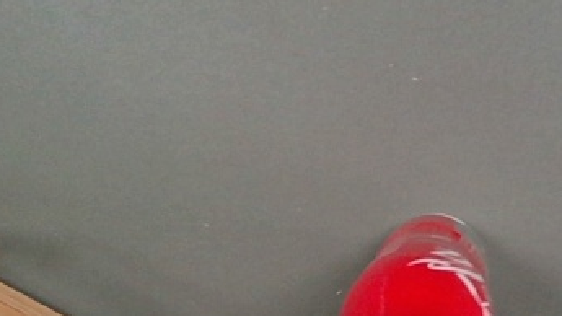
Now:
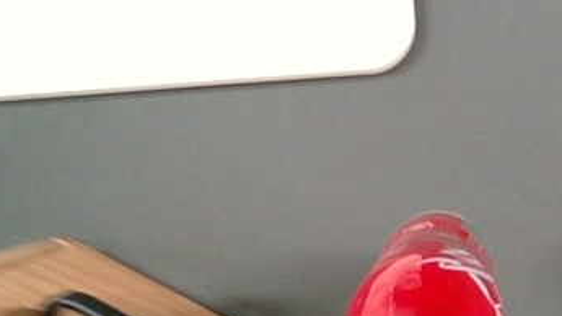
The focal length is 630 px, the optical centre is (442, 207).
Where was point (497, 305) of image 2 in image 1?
moved
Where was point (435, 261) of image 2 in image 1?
moved
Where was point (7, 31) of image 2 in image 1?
out of view
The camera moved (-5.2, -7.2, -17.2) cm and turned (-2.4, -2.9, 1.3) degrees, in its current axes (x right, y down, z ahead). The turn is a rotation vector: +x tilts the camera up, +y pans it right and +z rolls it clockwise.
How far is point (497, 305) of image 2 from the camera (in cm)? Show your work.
Same point in image 1: it moved, so can't triangulate
Depth by eye ≈ 22.0 cm
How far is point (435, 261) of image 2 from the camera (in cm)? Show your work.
Same point in image 1: it moved, so can't triangulate
Depth by eye ≈ 21.6 cm
